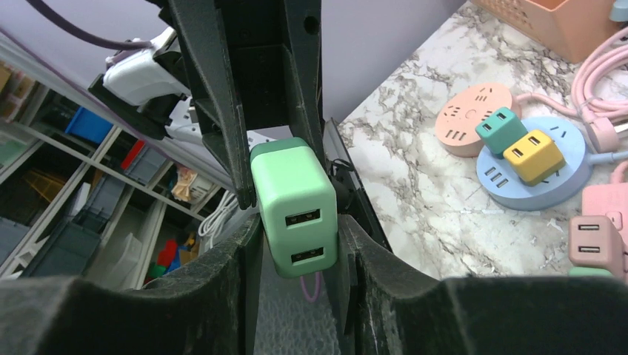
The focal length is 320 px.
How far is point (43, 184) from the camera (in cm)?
206.4
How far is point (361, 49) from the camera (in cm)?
71.5
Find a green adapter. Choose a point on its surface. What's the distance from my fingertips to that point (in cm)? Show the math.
Where the fingertips would meet: at (301, 219), depth ≈ 14.9 cm
Green adapter: at (293, 184), depth ≈ 10.7 cm
Ahead = object depth − fingertip depth = 10.7 − 14.9 = -4.2 cm
Right of the fingertips ≈ -0.1 cm
Down from the fingertips ≈ -1.7 cm
Straight-line distance = √(ahead² + right² + down²) = √((-4.2)² + (-0.1)² + (-1.7)²) = 4.5 cm
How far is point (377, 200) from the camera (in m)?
0.539
